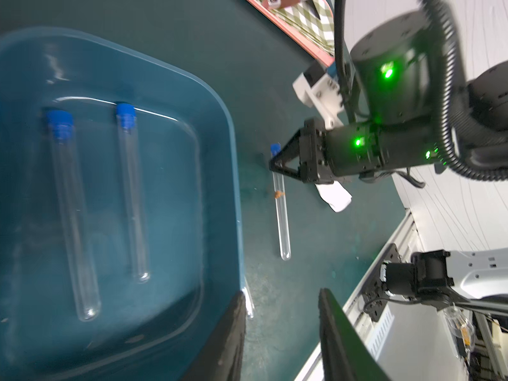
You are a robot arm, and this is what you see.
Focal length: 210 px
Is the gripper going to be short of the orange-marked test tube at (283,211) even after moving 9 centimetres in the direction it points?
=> Yes
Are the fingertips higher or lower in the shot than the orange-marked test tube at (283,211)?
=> Lower
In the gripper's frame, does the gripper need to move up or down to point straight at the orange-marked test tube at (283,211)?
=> Down
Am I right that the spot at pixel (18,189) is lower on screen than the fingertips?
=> No
